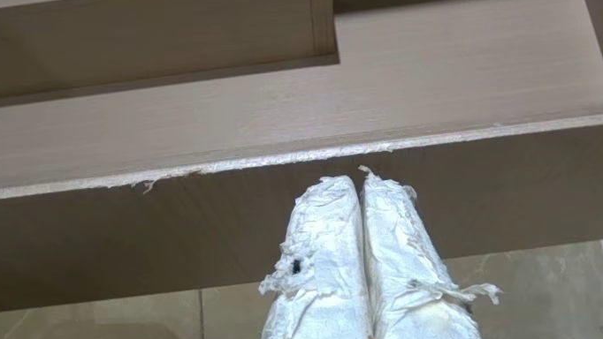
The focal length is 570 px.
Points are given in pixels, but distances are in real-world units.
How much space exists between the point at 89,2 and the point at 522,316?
1.912 ft

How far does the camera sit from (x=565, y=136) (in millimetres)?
293

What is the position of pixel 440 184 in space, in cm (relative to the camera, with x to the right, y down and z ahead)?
(7.8, 0.8, 31.6)

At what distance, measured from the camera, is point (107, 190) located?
11.60 inches

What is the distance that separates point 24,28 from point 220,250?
10.01 inches

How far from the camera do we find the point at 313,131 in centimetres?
52.6

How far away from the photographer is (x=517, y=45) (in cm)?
54.5

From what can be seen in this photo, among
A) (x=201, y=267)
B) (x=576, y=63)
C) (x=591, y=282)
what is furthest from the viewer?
(x=591, y=282)

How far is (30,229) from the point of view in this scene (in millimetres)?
332

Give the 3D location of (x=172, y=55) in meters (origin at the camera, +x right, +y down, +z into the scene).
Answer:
(-0.117, -0.103, 0.527)

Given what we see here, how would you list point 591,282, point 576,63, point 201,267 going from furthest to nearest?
point 591,282, point 576,63, point 201,267

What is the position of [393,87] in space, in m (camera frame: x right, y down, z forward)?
(0.086, -0.075, 0.536)

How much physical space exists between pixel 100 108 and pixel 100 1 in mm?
119

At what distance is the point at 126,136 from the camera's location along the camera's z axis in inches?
21.02

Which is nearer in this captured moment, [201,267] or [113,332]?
[201,267]

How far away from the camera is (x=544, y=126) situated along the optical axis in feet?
0.95

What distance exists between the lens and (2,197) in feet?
0.96

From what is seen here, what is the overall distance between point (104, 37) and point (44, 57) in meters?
0.06

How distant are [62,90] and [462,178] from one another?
408 mm

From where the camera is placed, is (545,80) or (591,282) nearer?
(545,80)

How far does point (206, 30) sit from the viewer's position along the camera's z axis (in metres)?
0.50

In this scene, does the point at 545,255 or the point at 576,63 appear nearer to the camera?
the point at 576,63

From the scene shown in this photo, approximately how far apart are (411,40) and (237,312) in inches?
15.36
